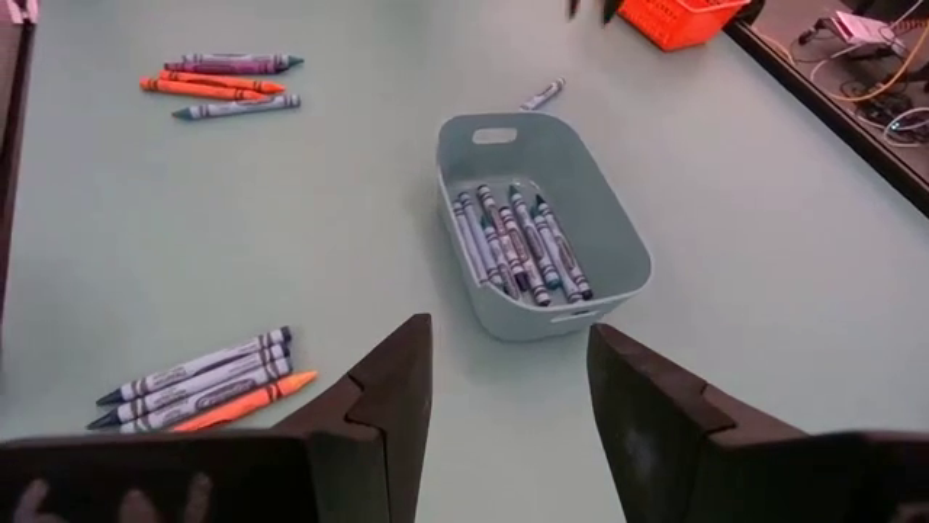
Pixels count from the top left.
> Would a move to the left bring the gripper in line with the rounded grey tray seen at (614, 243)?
no
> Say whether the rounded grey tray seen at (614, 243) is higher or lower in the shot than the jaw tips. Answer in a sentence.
The rounded grey tray seen at (614, 243) is higher in the shot.
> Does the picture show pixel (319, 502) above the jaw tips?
No.
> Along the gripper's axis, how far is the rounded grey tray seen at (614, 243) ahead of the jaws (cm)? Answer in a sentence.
In the gripper's forward direction, the gap from the tips to the rounded grey tray seen at (614, 243) measures 19.1 centimetres.
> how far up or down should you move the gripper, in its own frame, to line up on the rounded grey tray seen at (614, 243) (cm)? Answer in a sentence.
The up/down offset of the rounded grey tray seen at (614, 243) from the tool axis, in the gripper frame, is 3.9 centimetres down.
